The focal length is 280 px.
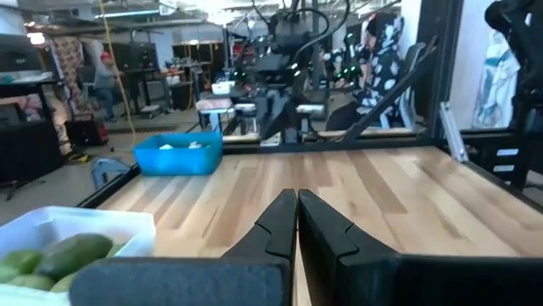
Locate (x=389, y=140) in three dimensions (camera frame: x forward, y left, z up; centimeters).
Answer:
(67.9, -28.9, 3.6)

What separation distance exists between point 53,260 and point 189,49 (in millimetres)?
4573

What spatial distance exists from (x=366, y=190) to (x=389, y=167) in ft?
0.40

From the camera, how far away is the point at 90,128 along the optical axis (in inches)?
143.16

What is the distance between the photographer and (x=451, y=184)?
0.49 metres

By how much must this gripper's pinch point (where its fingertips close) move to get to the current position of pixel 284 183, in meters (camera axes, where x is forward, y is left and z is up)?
(0.428, -0.012, -0.035)

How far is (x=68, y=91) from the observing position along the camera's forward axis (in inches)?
143.66

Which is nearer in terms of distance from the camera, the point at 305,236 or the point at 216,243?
the point at 305,236

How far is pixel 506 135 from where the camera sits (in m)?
0.65

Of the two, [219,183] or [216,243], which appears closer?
[216,243]

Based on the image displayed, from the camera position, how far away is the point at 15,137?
272.3 centimetres

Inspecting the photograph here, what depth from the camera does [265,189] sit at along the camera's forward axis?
51.9 cm

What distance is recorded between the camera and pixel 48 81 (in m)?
3.51

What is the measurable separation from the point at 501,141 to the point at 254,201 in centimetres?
61.0

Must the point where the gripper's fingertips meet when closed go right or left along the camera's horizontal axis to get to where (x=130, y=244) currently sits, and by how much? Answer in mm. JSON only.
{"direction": "left", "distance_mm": 160}

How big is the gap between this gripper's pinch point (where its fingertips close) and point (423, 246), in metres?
0.31

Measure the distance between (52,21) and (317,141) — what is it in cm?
468.3

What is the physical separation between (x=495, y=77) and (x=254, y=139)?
2.61 m

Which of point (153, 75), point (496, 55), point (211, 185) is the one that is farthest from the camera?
point (153, 75)

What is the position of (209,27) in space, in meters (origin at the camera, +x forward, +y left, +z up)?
(4.338, 1.017, 2.022)

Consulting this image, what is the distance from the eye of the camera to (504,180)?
67.4cm

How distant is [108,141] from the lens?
12.590ft

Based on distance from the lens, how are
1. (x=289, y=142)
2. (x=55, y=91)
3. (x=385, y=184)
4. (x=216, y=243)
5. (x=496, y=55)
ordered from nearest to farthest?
(x=216, y=243) < (x=385, y=184) < (x=289, y=142) < (x=496, y=55) < (x=55, y=91)

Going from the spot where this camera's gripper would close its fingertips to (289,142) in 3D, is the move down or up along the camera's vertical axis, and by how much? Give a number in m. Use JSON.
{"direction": "up", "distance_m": 0.052}

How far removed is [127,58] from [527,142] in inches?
188.41

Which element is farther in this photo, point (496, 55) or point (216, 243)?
point (496, 55)

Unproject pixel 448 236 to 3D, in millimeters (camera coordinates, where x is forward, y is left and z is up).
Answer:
(354, -228, -106)
